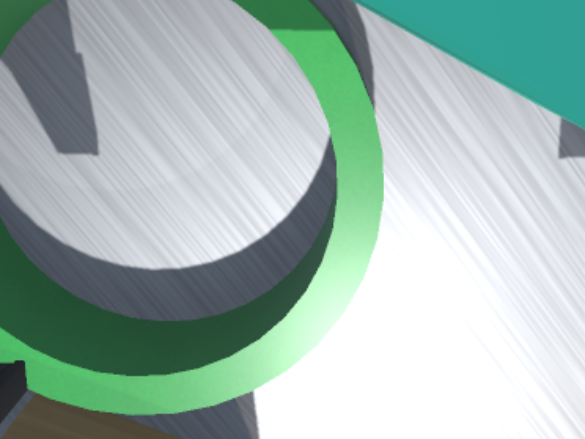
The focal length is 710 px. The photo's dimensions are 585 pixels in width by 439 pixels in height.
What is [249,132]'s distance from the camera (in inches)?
5.88

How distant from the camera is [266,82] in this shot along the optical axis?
14.6cm

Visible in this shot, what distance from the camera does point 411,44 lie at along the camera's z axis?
14.1 centimetres

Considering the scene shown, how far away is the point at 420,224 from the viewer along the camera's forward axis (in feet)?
0.501

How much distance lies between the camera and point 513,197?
0.150 meters

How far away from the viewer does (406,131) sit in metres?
0.147

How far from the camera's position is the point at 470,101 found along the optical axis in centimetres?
14.4

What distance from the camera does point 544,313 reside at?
157 millimetres

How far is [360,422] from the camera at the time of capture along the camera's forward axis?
0.168 metres
